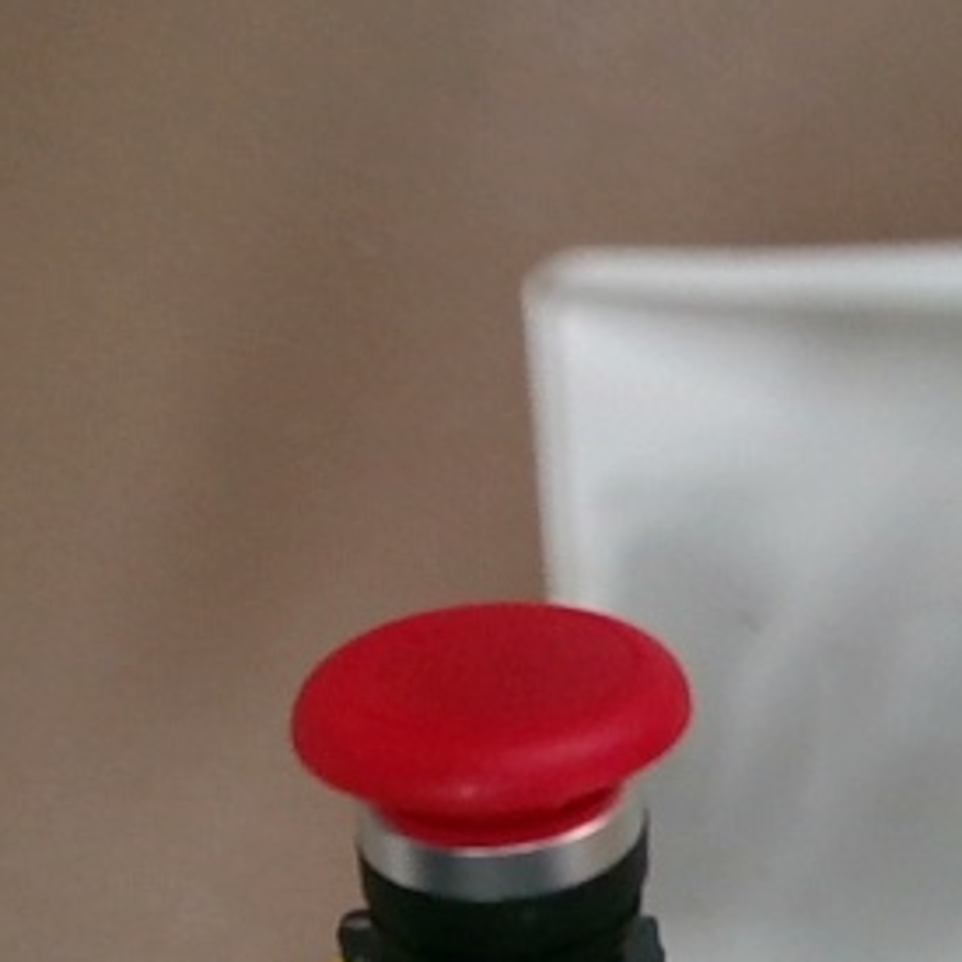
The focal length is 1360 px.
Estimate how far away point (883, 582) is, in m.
0.28
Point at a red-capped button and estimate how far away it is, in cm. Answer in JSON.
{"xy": [481, 722], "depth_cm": 13.1}
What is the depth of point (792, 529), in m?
0.28
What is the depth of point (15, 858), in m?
0.43
